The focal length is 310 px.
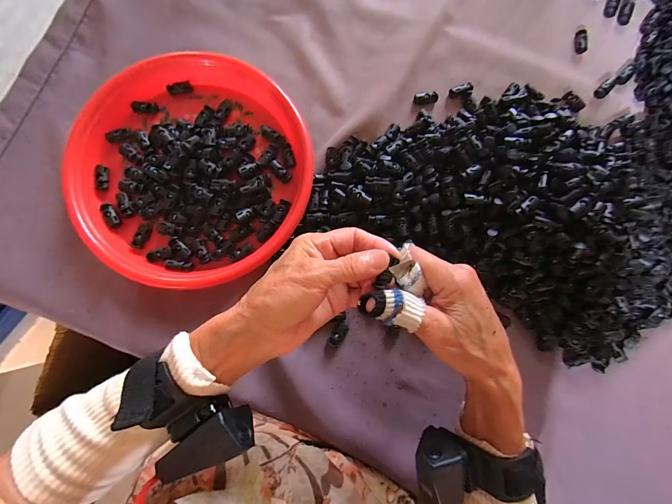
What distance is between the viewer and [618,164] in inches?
13.43

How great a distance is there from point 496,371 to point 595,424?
9.40 inches

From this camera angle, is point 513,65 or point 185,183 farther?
point 513,65

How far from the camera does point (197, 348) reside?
214 millimetres

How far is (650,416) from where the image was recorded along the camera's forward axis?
341 mm

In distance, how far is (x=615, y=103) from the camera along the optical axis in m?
0.380

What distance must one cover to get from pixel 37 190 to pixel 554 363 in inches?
24.05

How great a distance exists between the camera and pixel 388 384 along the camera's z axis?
0.334 meters

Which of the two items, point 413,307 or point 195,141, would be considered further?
point 195,141

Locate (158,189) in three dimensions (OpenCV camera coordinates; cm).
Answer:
(-19.6, -6.9, 34.0)

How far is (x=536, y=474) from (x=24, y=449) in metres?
0.351

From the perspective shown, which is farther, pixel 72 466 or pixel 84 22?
pixel 84 22

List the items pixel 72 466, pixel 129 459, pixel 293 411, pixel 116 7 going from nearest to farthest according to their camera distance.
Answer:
pixel 72 466 → pixel 129 459 → pixel 293 411 → pixel 116 7

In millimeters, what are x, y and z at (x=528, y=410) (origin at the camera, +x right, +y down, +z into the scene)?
(212, 175, 340)

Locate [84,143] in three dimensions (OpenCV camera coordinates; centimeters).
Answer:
(-27.3, -11.9, 33.5)

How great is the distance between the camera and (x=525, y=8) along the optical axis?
39.4 centimetres

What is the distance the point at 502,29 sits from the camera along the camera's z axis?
389mm

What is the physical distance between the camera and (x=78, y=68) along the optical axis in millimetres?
364

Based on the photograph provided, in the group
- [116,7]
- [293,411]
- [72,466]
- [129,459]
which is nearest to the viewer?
[72,466]

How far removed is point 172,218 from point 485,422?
1.156 ft

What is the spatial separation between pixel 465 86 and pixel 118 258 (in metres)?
0.436

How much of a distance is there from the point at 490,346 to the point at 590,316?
0.196 metres

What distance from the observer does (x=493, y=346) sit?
212 mm
